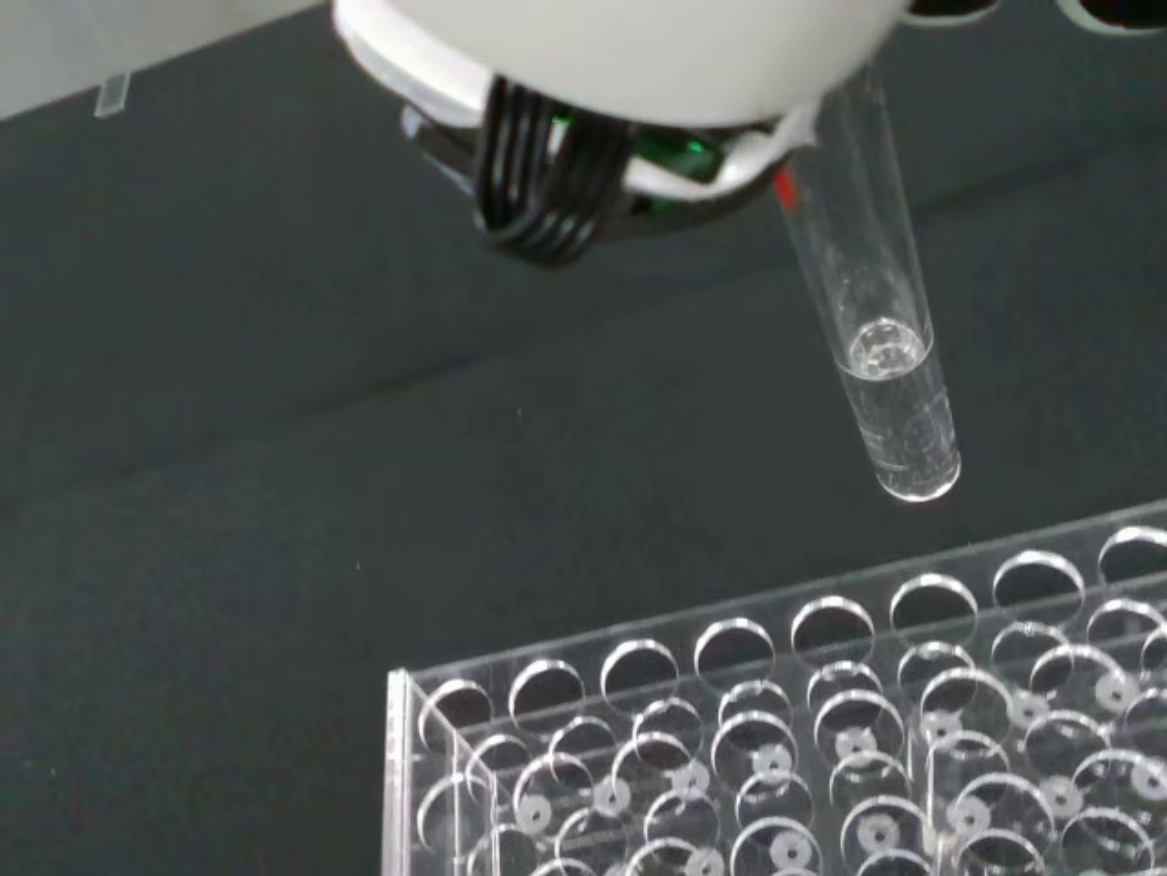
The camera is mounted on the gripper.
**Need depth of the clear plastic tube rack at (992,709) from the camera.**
roughly 31.2 centimeters

